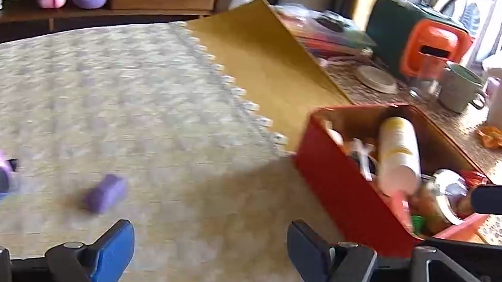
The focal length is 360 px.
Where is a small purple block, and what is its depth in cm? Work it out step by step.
Location: (106, 193)
Endpoints: (85, 210), (124, 178)
Span in the image = √((124 − 85)² + (210 − 178)²) = 50 px
True span ≈ 4.4 cm
Distance = focal length × true span ÷ span in the image = 360 × 4.4 ÷ 50 = 31.7 cm
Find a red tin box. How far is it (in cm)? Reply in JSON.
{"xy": [339, 191], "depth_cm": 31.3}
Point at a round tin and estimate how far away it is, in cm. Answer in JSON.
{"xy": [442, 196], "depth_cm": 30.4}
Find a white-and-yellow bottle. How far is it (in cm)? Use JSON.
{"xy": [399, 148], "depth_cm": 34.7}
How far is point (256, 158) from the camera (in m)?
0.383
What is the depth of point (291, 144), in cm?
41.2
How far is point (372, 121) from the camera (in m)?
0.406
